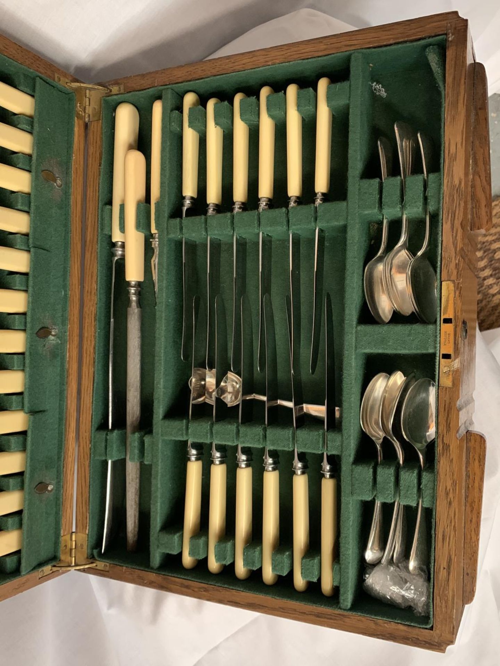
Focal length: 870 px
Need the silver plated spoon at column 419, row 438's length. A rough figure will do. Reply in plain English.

It measures roughly 159 mm.

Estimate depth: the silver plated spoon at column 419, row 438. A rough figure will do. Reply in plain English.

It's about 718 mm away.

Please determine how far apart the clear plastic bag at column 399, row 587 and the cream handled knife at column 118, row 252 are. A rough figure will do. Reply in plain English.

Just about 388 mm.

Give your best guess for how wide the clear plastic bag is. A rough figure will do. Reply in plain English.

Close to 35 mm.

